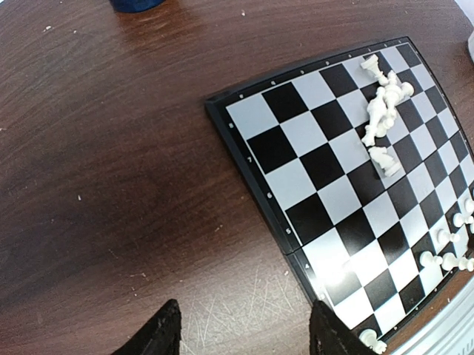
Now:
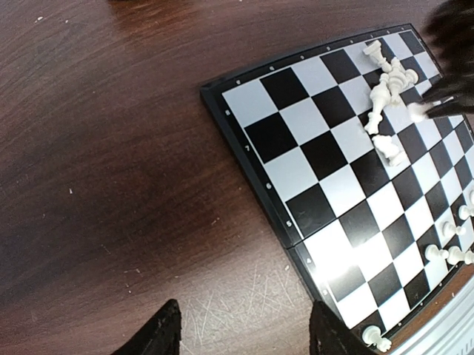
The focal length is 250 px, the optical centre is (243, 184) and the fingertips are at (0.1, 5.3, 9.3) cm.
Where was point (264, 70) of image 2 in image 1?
[265, 85]
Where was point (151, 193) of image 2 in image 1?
[157, 201]
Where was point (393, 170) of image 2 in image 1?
[389, 180]
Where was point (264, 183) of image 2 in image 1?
[265, 193]
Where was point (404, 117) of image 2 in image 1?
[400, 129]
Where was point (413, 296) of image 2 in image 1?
[408, 301]
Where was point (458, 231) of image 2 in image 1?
[452, 238]
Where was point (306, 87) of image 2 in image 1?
[305, 101]
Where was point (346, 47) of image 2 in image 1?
[344, 62]
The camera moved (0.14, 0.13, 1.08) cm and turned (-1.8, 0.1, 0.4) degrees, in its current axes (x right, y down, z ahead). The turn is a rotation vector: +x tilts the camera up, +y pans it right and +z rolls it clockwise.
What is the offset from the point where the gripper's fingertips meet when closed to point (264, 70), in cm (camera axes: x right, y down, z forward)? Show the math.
Match in image 1: (265, 85)
Lens distortion: small
Without the rotation = (265, 85) rotated by (1.8, -0.1, -0.4) degrees = (264, 76)
Shift in y = 76 - 70 = 6 px, too small to triangulate
Depth ≈ 19.0 cm
Right of the camera ≈ 1.7 cm
Down from the camera ≈ -9.3 cm
From the fingertips = (right, down, depth) - fingertips = (1.7, -9.3, 19.0) - (0.1, 5.3, 9.3) = (1.6, -14.6, 9.7) cm
Would the fingertips close on that exact spot? no
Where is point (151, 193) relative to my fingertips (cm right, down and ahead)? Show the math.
Match in image 1: (157, 201)
Lens distortion: small
Without the rotation = (157, 201) rotated by (1.8, -0.1, -0.4) degrees = (157, 194)
Shift in x = 157 - 151 = 6 px, too small to triangulate
Depth ≈ 18.9 cm
Right of the camera ≈ -7.3 cm
Down from the camera ≈ 0.7 cm
From the fingertips = (right, down, depth) - fingertips = (-7.3, 0.7, 18.9) - (0.1, 5.3, 9.3) = (-7.4, -4.6, 9.6) cm
Would the fingertips close on that exact spot? no
